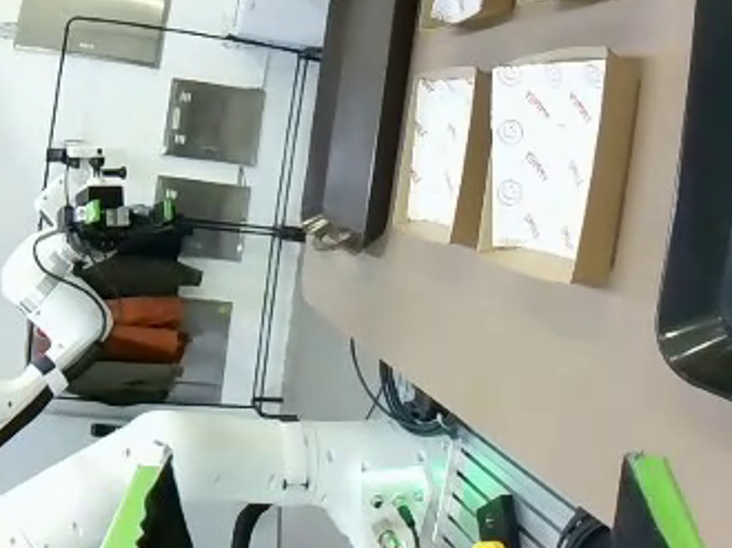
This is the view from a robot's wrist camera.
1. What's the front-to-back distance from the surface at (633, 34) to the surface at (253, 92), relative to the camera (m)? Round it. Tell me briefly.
by 3.9 m
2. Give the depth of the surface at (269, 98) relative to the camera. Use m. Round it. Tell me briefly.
Somewhere near 4.4 m.
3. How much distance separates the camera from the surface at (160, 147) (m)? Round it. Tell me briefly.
It's about 4.2 m away.
